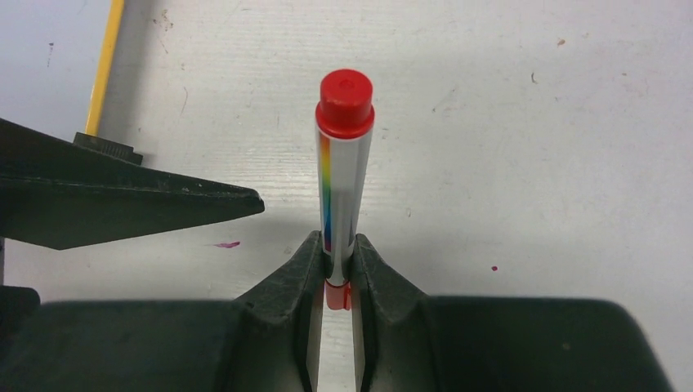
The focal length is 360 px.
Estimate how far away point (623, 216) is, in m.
0.21
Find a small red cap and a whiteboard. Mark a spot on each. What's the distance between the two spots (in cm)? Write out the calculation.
Small red cap: at (345, 113), depth ≈ 5.7 cm
Whiteboard: at (51, 30), depth ≈ 20.9 cm
Difference across the image ≈ 19.4 cm
Depth difference = 20.9 − 5.7 = 15.2 cm
Total distance = √(difference across the image² + depth difference²) = √(19.4² + 15.2²) = 24.6 cm
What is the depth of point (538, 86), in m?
0.22
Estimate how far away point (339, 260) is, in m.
0.12
